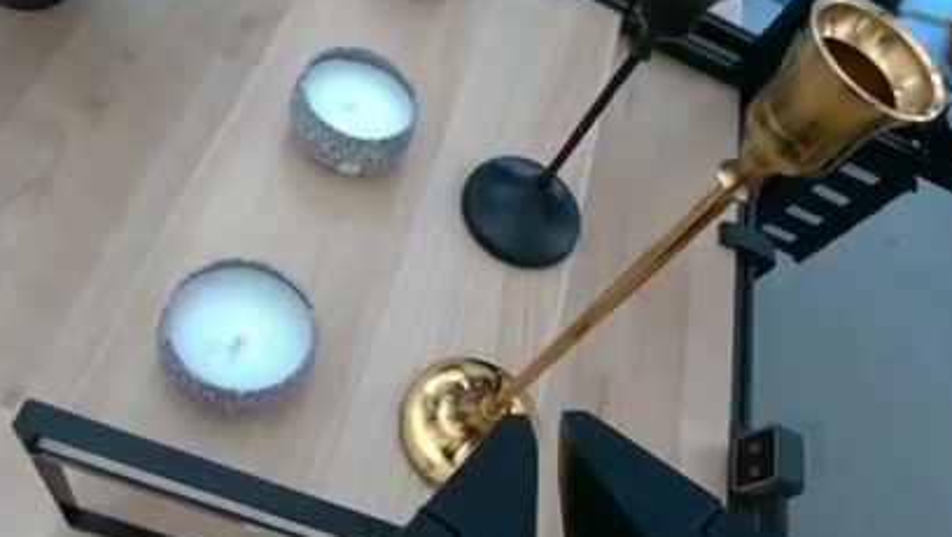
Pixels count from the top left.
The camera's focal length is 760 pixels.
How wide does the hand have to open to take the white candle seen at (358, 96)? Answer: Approximately 2.2 in.
